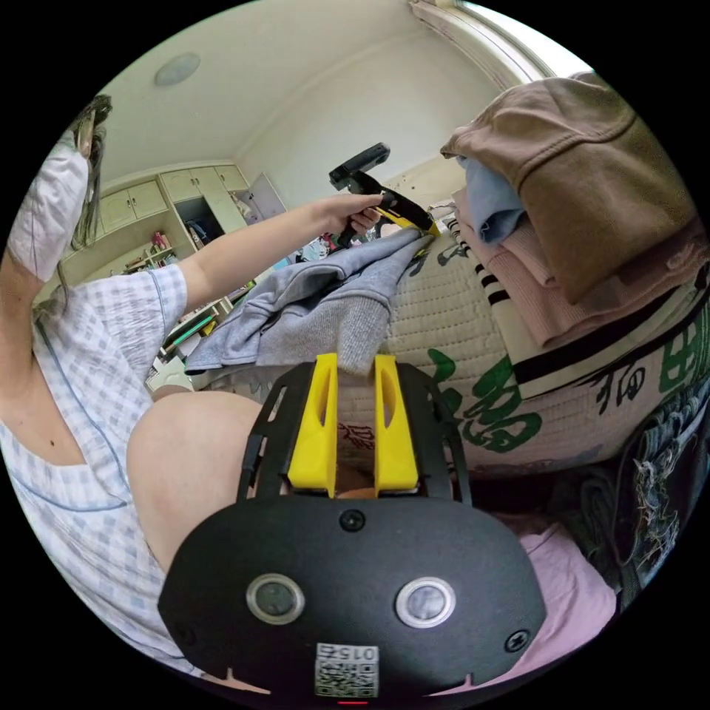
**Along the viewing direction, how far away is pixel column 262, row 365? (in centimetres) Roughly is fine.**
Roughly 28 cm from the viewpoint.

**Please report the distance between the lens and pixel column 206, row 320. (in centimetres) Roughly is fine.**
Looks like 206 cm.

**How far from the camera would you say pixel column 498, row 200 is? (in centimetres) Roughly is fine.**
I'd say 10 cm.

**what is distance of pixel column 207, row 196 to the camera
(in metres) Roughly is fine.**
Maybe 1.90 m.

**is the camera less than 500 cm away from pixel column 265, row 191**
yes

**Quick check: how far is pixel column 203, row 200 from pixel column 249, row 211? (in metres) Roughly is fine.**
Looks like 0.88 m.

